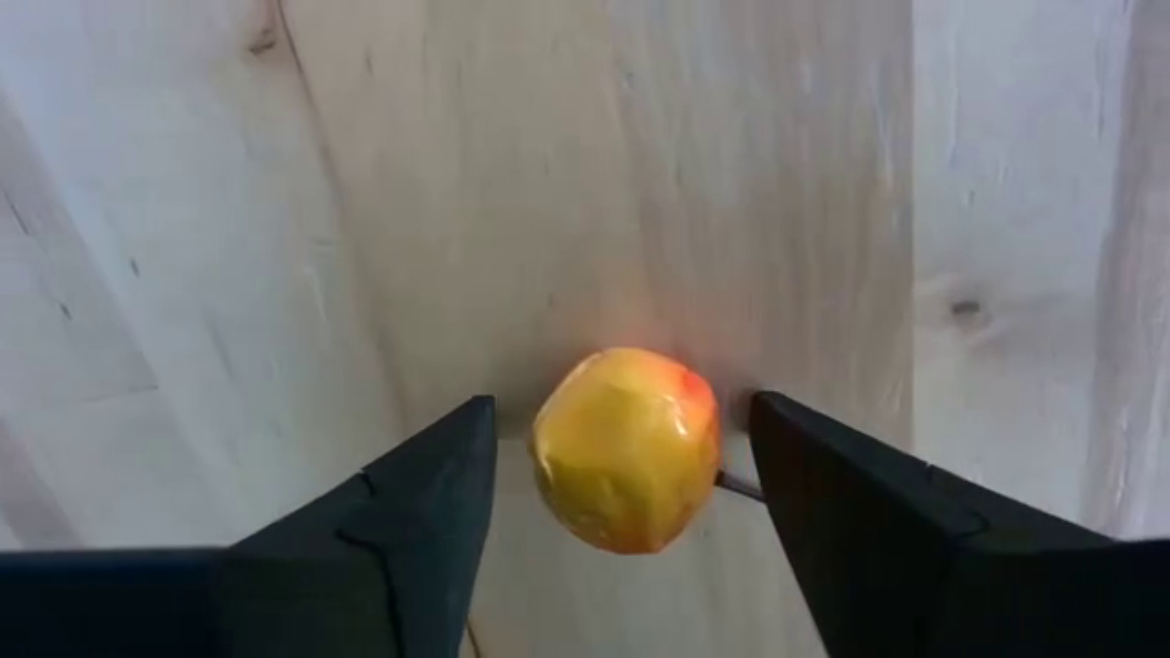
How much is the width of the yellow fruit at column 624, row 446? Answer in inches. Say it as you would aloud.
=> one inch
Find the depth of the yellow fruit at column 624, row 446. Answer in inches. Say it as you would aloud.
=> three inches
